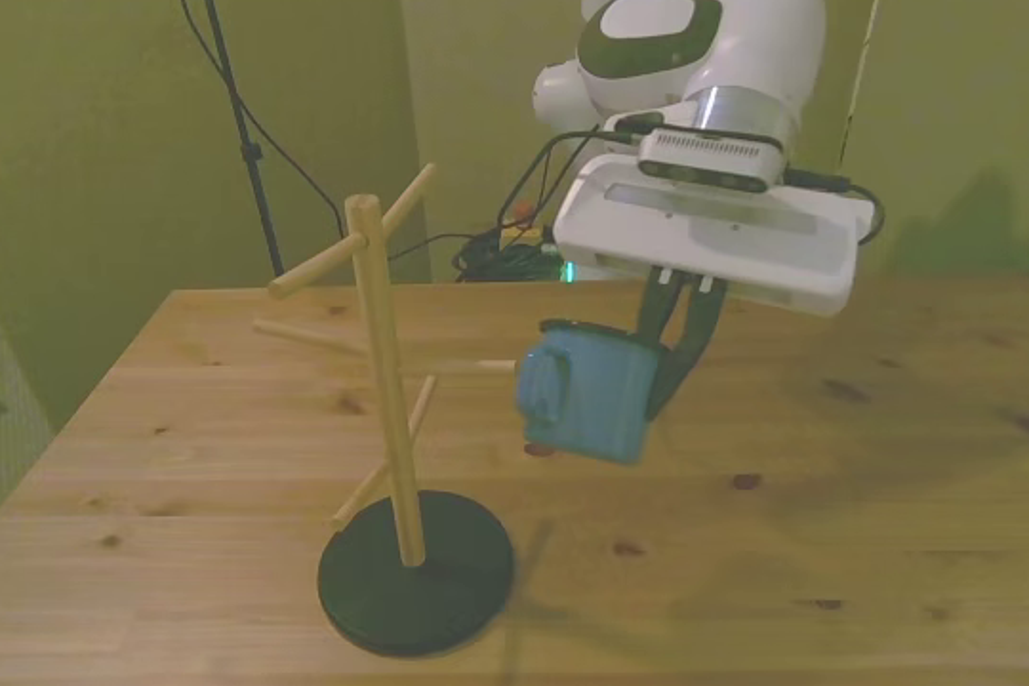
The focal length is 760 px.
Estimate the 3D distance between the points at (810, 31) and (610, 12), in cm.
14.2
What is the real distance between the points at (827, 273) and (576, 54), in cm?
25.4
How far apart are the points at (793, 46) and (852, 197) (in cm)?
11.3
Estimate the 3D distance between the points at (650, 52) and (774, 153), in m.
0.116
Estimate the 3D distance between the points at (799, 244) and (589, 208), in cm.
14.1
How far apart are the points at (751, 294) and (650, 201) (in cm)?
9.4
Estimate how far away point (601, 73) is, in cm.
55.9
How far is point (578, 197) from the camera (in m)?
0.536
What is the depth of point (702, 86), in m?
0.524
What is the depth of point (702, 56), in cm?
53.0
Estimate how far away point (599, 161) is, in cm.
53.7
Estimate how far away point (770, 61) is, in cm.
51.5
